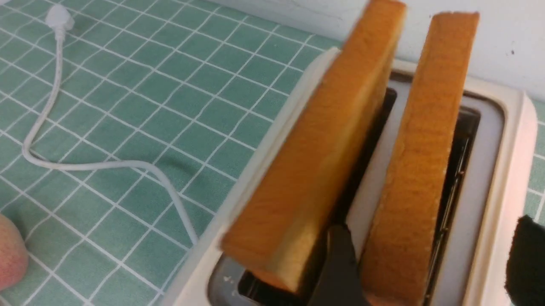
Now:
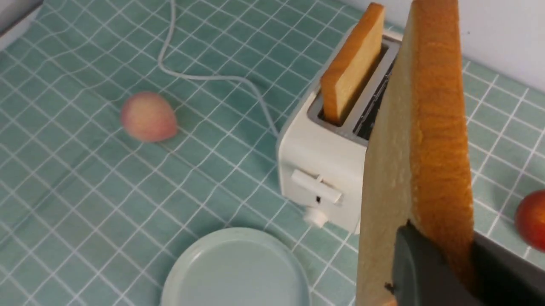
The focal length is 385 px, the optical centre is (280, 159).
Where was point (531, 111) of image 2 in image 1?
out of view
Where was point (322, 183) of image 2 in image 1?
out of view
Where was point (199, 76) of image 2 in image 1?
[84, 165]
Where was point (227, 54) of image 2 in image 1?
[133, 124]
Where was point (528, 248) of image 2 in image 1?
out of view
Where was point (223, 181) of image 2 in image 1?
out of view
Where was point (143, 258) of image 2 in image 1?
out of view
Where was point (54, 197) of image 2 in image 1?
out of view
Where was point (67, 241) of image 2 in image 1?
out of view
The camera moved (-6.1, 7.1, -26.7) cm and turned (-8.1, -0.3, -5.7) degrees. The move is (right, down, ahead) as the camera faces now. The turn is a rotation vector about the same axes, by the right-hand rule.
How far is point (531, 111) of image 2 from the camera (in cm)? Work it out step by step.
Same point in image 1: out of view, so can't triangulate
Estimated depth ≈ 59.0 cm
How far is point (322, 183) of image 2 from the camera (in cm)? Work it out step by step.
Same point in image 1: out of view, so can't triangulate
Estimated depth ≈ 40.2 cm
